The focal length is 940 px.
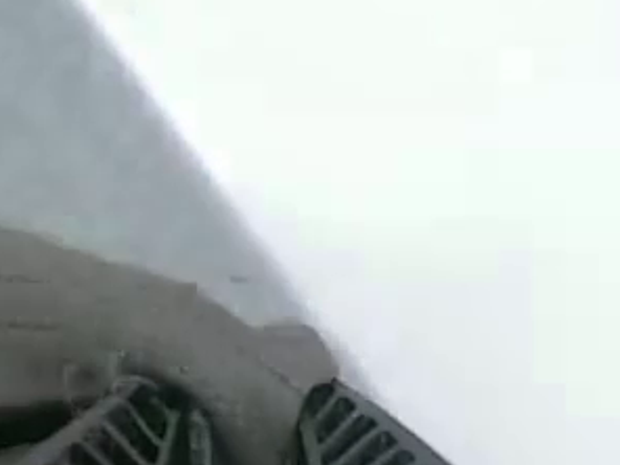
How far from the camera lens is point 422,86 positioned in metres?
0.448

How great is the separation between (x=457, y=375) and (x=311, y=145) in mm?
149

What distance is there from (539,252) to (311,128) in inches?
5.23

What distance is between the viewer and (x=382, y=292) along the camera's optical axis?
51.7cm

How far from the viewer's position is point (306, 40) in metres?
0.468

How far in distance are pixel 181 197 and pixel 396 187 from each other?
13.5cm

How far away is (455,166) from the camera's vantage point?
459 mm

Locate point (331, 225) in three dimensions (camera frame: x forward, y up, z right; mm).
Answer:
(517, 4, 12)

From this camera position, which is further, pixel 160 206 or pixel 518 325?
pixel 160 206

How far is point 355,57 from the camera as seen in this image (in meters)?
0.459

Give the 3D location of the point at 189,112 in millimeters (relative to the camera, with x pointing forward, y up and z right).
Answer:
(537, 69, -69)

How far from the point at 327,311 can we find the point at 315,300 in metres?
0.010

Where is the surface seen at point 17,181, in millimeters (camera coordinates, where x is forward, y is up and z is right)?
(477, 26, -147)

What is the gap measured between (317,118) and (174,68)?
96 millimetres

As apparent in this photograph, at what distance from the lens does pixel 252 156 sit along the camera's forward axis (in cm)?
52.6

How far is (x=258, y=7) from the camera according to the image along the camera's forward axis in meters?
0.476

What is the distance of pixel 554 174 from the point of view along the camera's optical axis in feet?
1.429

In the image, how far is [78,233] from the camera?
48.9 centimetres

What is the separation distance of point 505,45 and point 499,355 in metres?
0.167
